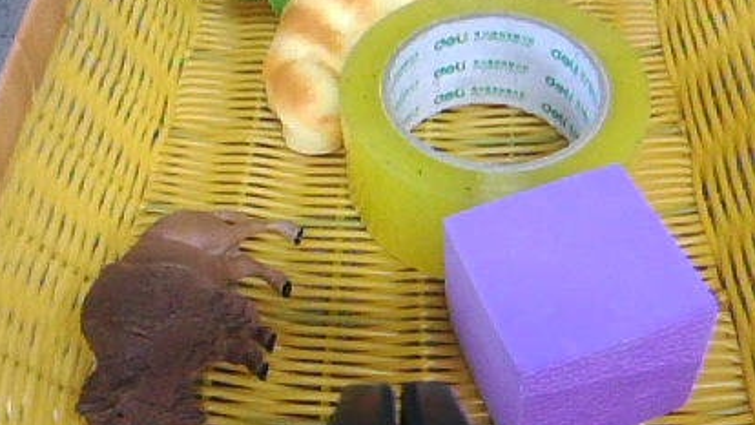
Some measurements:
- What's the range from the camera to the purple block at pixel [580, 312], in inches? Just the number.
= 9.7
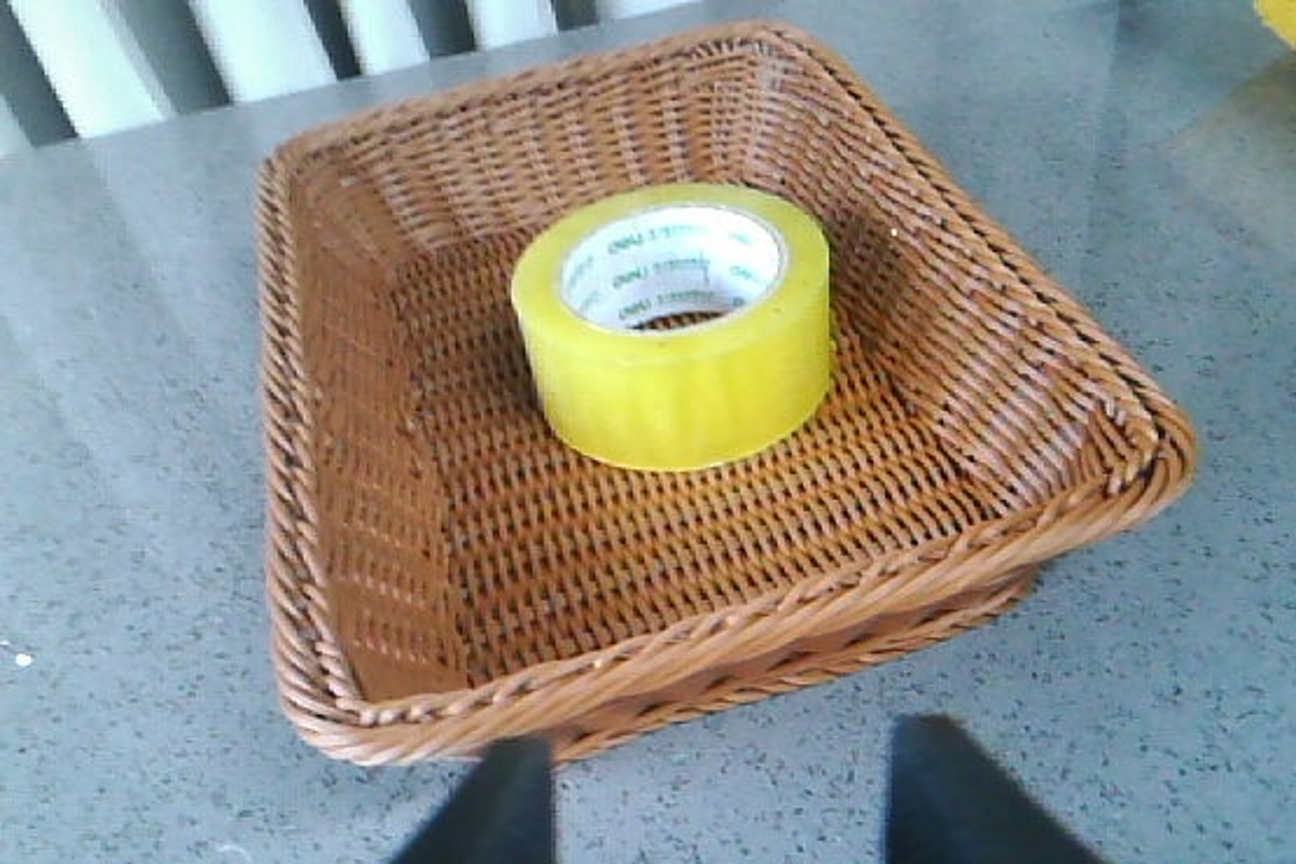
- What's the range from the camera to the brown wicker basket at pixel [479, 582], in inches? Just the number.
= 14.4
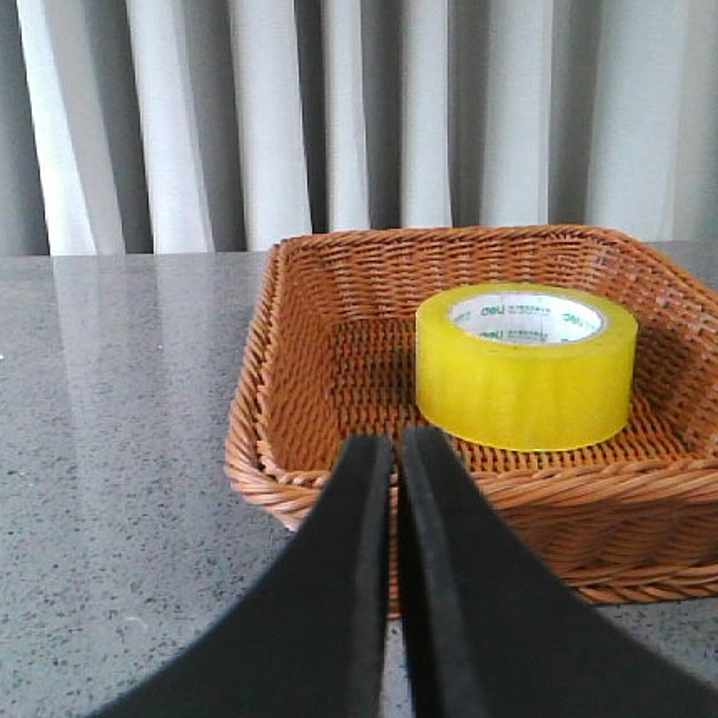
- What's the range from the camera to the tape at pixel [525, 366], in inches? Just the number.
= 14.5
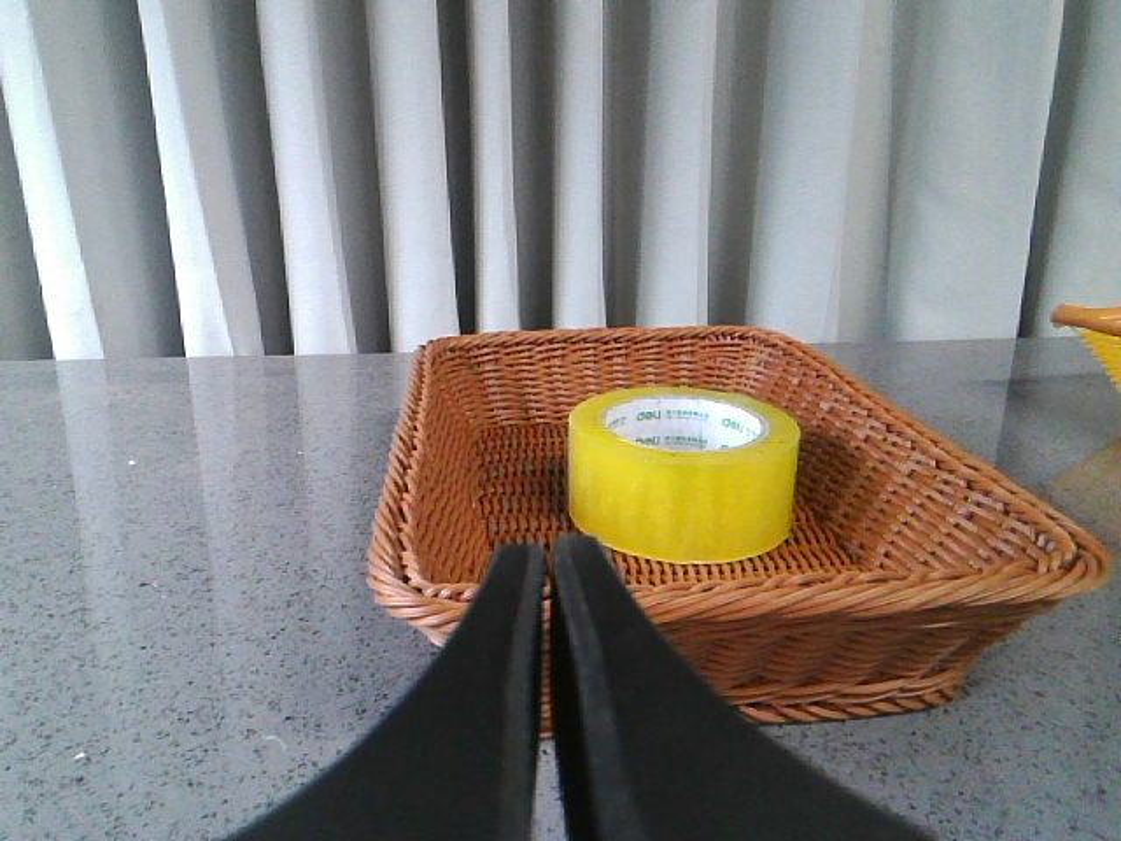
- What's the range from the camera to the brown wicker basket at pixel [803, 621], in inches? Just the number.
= 10.1
